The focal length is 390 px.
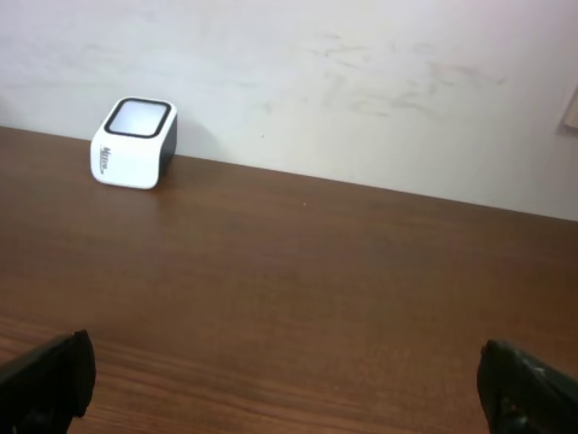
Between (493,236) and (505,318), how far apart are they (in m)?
0.181

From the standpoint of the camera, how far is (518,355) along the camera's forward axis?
3.26 inches

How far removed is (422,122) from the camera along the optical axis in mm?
586

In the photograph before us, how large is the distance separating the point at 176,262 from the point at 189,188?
173 mm

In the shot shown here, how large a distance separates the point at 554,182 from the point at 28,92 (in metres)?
0.848

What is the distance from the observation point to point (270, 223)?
494 mm

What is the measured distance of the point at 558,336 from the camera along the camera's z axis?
38.9 centimetres

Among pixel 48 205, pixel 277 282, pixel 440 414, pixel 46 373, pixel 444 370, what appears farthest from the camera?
pixel 48 205

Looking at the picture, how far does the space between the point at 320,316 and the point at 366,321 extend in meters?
0.043

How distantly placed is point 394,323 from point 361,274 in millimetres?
75

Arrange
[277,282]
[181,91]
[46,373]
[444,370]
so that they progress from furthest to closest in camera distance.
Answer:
[181,91]
[277,282]
[444,370]
[46,373]

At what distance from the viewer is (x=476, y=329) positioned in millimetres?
378

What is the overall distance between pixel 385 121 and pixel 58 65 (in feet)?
1.685

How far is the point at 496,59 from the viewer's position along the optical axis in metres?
0.536

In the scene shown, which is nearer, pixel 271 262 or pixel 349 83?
pixel 271 262

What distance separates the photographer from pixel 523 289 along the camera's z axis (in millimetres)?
450

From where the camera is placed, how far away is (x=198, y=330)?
324mm

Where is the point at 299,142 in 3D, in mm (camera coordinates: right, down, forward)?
(16, -117, 618)

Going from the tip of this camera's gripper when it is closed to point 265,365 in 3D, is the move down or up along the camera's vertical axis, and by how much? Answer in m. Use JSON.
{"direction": "down", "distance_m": 0.081}

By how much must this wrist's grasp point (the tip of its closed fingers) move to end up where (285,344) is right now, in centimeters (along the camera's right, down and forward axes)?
(0.1, 7.1, 23.1)

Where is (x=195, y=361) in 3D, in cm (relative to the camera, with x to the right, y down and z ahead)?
(-7.2, 11.0, 29.7)

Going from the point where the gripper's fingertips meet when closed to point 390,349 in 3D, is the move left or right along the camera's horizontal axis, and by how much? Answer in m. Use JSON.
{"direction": "right", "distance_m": 0.091}

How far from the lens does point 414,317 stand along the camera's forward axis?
1.246 ft

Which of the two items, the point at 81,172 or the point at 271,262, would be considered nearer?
the point at 271,262

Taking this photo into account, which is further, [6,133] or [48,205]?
[6,133]

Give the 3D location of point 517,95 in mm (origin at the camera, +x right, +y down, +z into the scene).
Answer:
(321, -170, 556)

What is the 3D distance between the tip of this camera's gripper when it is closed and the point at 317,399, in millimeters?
215
